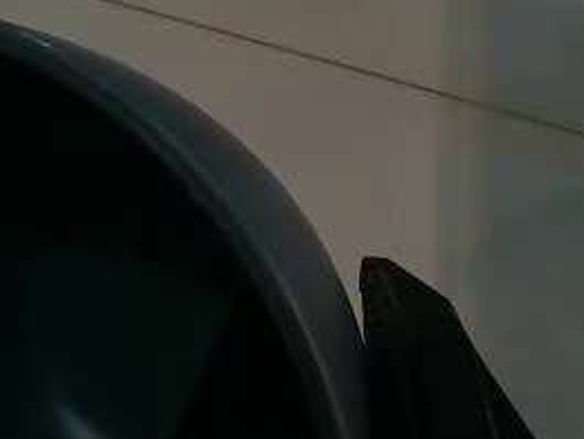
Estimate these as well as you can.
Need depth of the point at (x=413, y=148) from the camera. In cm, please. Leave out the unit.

89.2

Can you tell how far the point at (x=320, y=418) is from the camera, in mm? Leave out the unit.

65

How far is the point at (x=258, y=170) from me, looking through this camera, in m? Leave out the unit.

0.083

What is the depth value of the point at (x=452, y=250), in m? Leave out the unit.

0.862

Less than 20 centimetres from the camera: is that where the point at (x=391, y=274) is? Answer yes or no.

Yes

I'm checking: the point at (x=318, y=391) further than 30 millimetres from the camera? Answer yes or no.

Yes

